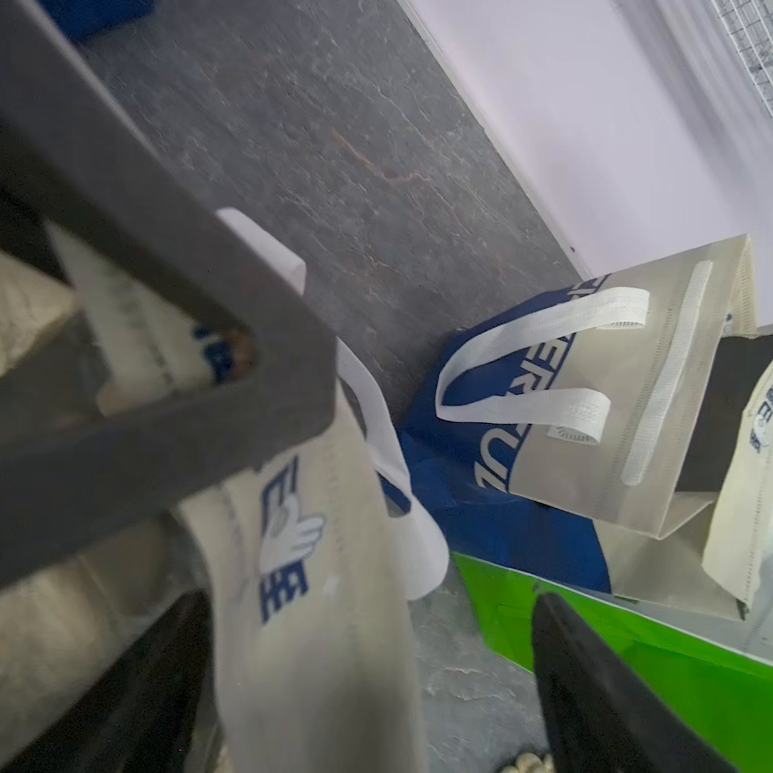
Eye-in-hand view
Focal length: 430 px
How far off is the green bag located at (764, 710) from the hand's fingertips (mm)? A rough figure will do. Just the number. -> 286
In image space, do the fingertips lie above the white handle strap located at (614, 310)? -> no
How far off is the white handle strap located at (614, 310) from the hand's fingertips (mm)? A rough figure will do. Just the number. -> 253
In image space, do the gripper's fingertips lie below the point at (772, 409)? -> yes
